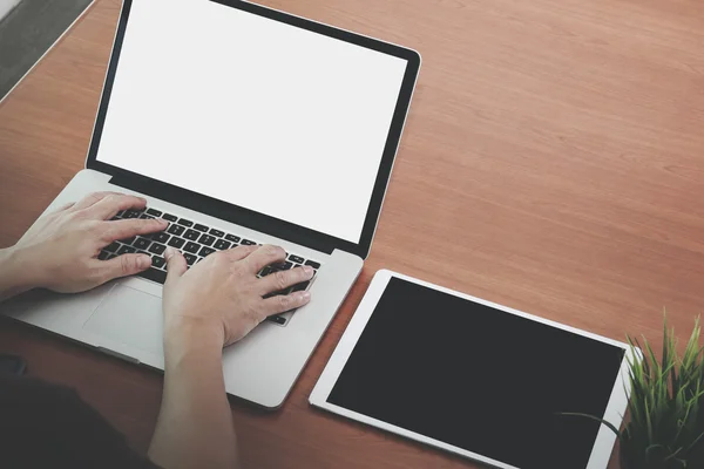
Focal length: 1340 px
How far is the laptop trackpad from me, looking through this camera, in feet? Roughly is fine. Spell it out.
five feet

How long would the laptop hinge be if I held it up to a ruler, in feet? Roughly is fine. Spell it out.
one foot

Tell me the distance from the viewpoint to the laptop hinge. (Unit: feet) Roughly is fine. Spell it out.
five feet

